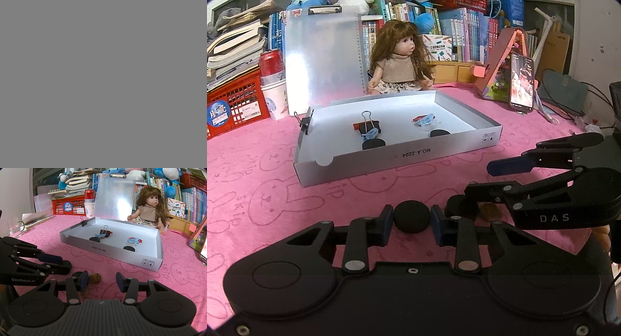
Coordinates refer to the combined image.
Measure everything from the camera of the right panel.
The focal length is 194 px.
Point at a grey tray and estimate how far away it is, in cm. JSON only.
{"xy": [426, 154], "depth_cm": 24.8}
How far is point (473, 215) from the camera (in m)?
0.17
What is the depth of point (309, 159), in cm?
24.3
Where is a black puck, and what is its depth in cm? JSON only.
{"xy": [411, 215], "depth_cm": 16.0}
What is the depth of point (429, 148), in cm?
24.4
